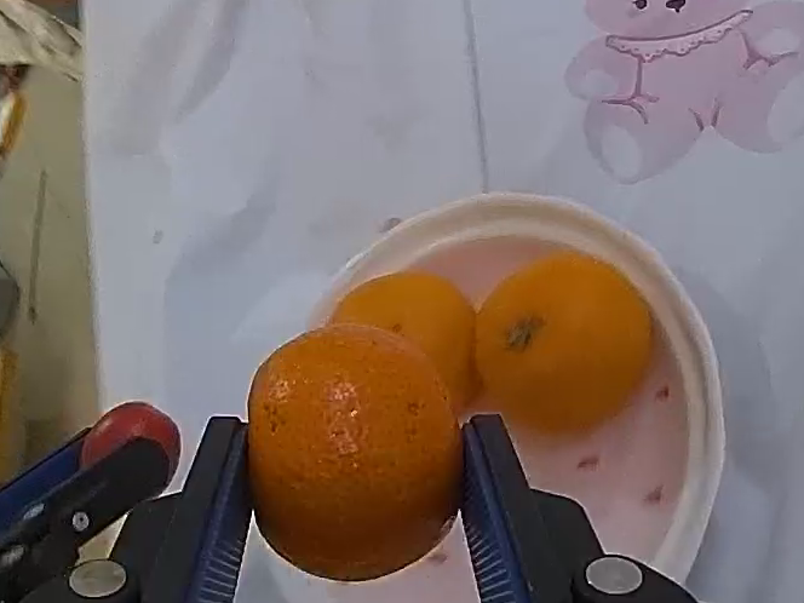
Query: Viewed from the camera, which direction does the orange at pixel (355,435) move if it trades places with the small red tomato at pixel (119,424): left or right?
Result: left
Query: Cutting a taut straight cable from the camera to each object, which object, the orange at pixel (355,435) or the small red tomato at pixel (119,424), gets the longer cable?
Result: the small red tomato
